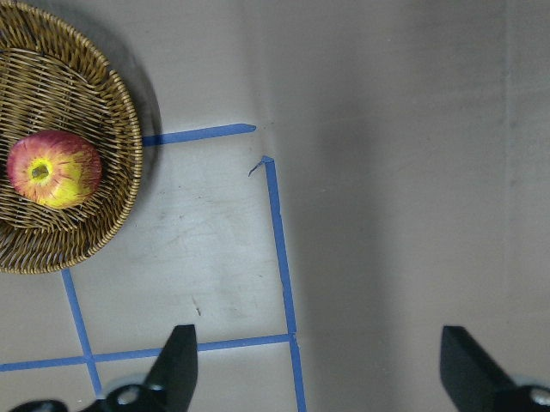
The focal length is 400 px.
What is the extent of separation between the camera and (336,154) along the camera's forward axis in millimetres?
398

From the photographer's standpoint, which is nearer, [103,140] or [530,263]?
[103,140]

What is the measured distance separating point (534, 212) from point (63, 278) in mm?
504

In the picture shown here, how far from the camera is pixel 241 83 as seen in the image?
38.4cm

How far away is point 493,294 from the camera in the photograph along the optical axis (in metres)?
0.431

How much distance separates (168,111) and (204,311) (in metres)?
0.216

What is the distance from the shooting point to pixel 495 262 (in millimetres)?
423

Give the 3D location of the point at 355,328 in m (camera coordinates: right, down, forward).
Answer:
(0.085, 0.137, 0.441)

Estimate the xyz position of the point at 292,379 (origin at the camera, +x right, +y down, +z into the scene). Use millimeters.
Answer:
(16, 201, 456)

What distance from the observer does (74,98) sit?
381 millimetres

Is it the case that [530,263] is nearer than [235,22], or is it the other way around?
[235,22]

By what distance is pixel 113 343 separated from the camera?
1.469 ft

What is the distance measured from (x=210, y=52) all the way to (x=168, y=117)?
74 millimetres

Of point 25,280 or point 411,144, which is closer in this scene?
point 411,144

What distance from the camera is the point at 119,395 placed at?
10.1 centimetres

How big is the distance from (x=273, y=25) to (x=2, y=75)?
261mm

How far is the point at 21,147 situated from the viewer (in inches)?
13.73

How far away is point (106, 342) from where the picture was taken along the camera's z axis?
1.467 feet

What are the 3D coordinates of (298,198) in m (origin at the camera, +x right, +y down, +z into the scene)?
(0.020, -0.007, 0.408)

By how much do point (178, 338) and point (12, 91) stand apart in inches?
14.30

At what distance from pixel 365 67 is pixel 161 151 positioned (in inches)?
8.52
